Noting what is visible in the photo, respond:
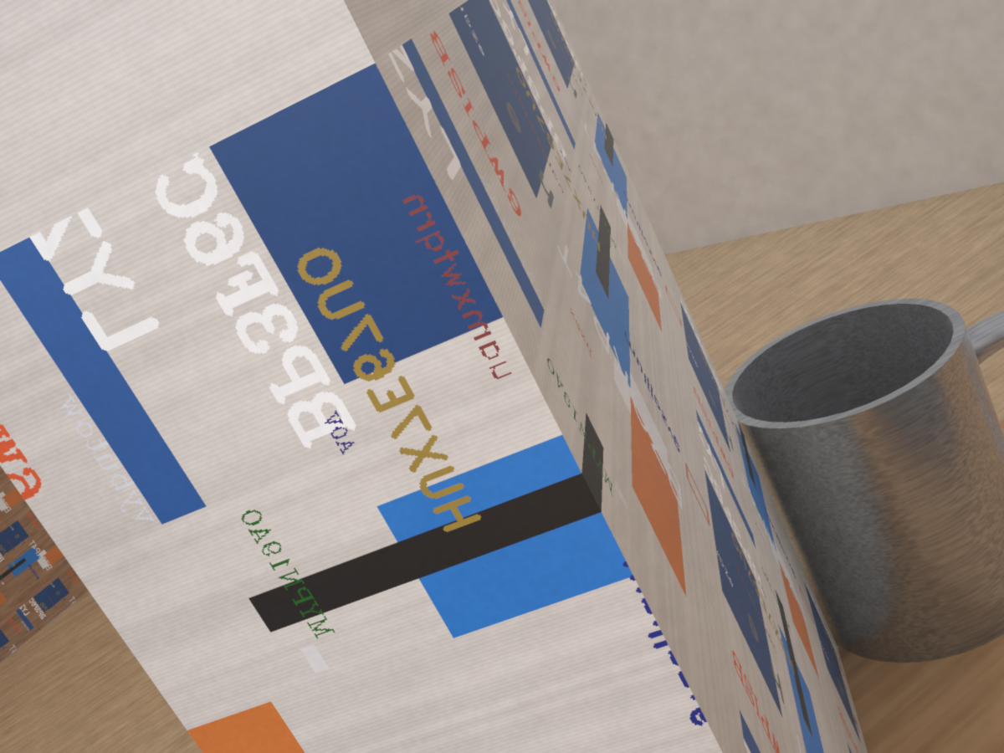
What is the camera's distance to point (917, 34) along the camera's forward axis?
2811 mm

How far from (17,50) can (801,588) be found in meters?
0.247

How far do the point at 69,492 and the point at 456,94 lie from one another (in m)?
0.060

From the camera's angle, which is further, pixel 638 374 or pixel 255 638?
pixel 638 374

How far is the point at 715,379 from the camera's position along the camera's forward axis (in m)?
0.296

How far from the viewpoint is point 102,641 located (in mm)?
2911

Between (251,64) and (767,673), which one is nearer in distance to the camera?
(251,64)

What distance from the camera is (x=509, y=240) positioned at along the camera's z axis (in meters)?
0.121

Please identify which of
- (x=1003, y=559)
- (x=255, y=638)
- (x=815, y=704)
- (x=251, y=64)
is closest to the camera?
(x=251, y=64)

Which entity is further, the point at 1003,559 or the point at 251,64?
the point at 1003,559

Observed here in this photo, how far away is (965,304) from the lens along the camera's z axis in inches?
93.54

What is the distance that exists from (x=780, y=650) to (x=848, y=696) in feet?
0.389

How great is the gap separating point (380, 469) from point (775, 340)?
10.17 inches

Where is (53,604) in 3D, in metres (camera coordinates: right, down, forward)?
(-1.306, 0.663, 3.234)

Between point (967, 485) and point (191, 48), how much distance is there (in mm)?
258

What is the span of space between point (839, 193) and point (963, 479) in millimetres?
3048

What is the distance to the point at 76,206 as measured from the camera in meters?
0.105

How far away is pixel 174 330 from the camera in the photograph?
109 mm

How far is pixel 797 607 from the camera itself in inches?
10.52

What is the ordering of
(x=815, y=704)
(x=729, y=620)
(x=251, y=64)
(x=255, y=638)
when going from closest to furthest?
(x=251, y=64) → (x=255, y=638) → (x=729, y=620) → (x=815, y=704)

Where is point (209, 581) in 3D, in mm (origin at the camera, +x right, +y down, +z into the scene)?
(-32, 22, 120)

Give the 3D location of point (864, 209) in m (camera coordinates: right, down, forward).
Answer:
(1.030, -0.474, 3.156)

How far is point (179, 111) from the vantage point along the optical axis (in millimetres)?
100
